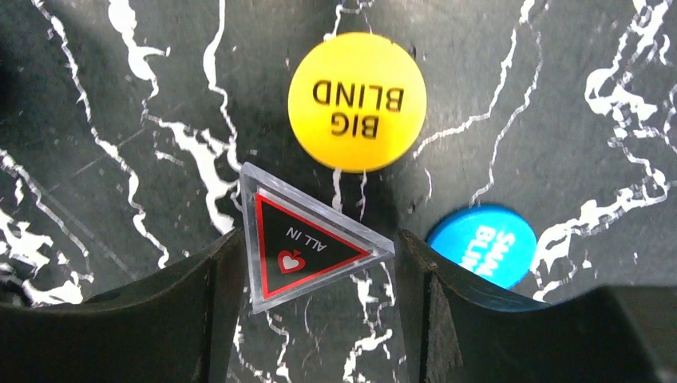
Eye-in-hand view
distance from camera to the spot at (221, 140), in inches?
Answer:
Around 5.4 in.
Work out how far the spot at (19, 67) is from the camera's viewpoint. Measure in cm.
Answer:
It's roughly 12.3 cm from the lens.
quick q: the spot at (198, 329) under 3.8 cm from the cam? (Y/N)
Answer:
N.
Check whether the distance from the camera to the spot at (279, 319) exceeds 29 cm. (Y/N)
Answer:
N.
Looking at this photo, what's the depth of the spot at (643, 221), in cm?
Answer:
It's roughly 15.5 cm from the lens.
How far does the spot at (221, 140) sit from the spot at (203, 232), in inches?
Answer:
Somewhere around 1.8 in.
